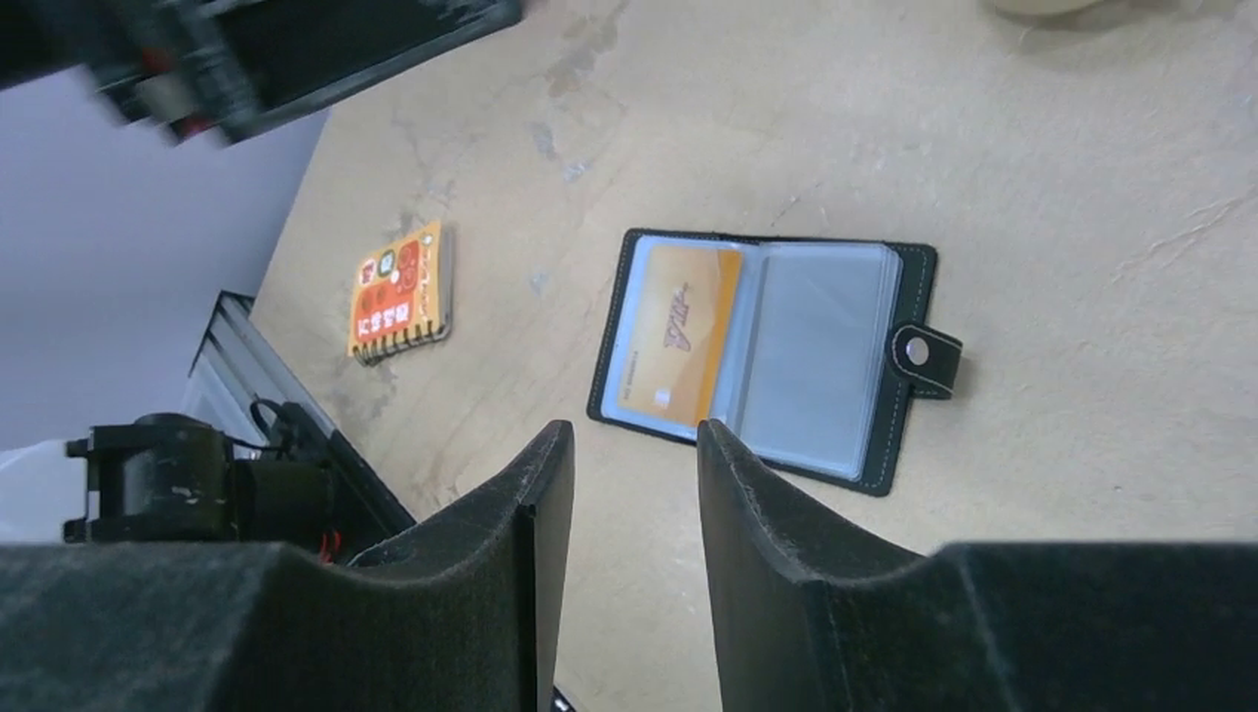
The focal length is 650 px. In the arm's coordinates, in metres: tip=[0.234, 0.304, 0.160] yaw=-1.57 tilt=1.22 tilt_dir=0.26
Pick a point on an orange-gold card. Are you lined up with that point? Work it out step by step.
Orange-gold card: pixel (692, 273)
Going straight down, the gripper lands at: (838, 470)
Gap right in the image ≈ -0.063 m
Gap up in the image ≈ 0.098 m
Image right, in the arm's axes = (cos(yaw), sin(yaw)) = (cos(-1.57), sin(-1.57)) = (0.001, -1.000)
Image up, in the arm's axes = (-sin(yaw), cos(yaw)) = (1.000, 0.001)
Move = gap right × image right + gap up × image up = -0.063 × (0.001, -1.000) + 0.098 × (1.000, 0.001) = (0.098, 0.063) m
New position = tip + move = (0.234, 0.304) + (0.098, 0.063) = (0.332, 0.367) m
Distance to move = √(0.098² + 0.063²) = 0.117 m
Lined up (within 0.02 m)? 0.117 ≥ 0.02, so no
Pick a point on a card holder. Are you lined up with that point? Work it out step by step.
Card holder: pixel (766, 337)
Going straight down, the gripper lands at: (838, 470)
Gap right in the image ≈ -0.027 m
Gap up in the image ≈ 0.060 m
Image right, in the arm's axes = (cos(yaw), sin(yaw)) = (cos(-1.57), sin(-1.57)) = (0.001, -1.000)
Image up, in the arm's axes = (-sin(yaw), cos(yaw)) = (1.000, 0.001)
Move = gap right × image right + gap up × image up = -0.027 × (0.001, -1.000) + 0.060 × (1.000, 0.001) = (0.060, 0.027) m
New position = tip + move = (0.234, 0.304) + (0.060, 0.027) = (0.294, 0.331) m
Distance to move = √(0.060² + 0.027²) = 0.066 m
Lined up (within 0.02 m)? 0.066 ≥ 0.02, so no
